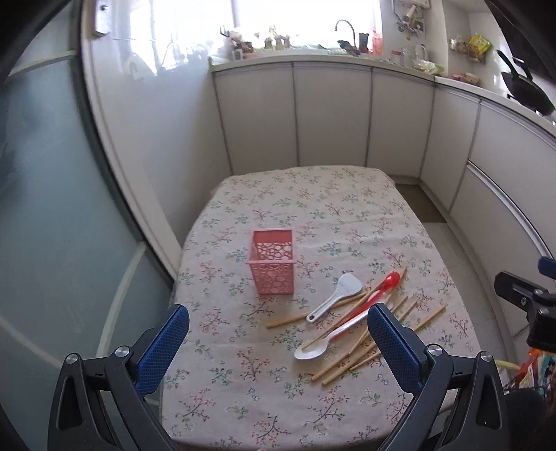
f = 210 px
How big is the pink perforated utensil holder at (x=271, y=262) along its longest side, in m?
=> 0.12m.
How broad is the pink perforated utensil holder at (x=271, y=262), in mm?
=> 73mm.
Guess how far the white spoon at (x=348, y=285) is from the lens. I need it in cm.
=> 39cm.
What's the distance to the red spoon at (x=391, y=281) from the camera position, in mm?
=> 371mm.
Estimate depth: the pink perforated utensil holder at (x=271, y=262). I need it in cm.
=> 32cm.
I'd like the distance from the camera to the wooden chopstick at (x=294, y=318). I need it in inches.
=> 14in.
